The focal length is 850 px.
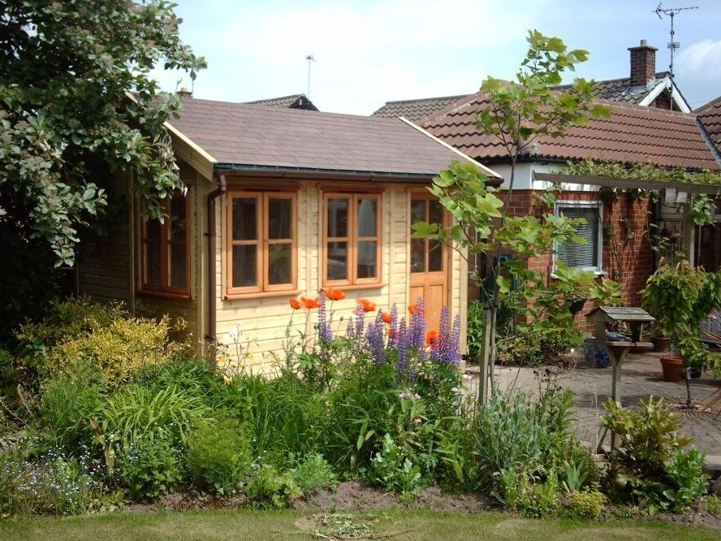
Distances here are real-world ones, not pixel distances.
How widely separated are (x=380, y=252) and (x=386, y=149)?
5.46 feet

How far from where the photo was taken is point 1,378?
29.9 feet

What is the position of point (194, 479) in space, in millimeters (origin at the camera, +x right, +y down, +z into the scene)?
(-1324, 1668, 6776)

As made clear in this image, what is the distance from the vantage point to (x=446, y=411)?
740 centimetres

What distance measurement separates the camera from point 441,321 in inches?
315

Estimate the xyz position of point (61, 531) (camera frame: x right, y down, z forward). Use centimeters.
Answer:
(-214, 186, 604)

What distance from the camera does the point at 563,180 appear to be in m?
12.7

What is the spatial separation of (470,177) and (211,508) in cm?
330

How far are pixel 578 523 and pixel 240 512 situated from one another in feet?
8.34

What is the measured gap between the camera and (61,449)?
694 centimetres

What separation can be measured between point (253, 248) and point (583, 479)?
518 cm

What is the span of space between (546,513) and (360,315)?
273 centimetres

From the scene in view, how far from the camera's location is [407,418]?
7.14 m

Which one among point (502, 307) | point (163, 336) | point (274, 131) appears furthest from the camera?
point (502, 307)

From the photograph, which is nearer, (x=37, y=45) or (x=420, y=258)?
(x=37, y=45)

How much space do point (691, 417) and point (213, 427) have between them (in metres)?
6.03

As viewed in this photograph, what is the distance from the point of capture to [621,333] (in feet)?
47.0

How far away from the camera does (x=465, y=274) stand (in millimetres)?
13137

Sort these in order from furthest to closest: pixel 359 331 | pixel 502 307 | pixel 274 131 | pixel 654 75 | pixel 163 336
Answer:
pixel 654 75
pixel 502 307
pixel 274 131
pixel 163 336
pixel 359 331

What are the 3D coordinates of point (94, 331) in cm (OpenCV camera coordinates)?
(-299, 68, 954)

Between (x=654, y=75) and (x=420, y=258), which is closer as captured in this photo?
(x=420, y=258)

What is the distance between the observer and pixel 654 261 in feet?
55.8

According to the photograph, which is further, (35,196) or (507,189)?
(507,189)
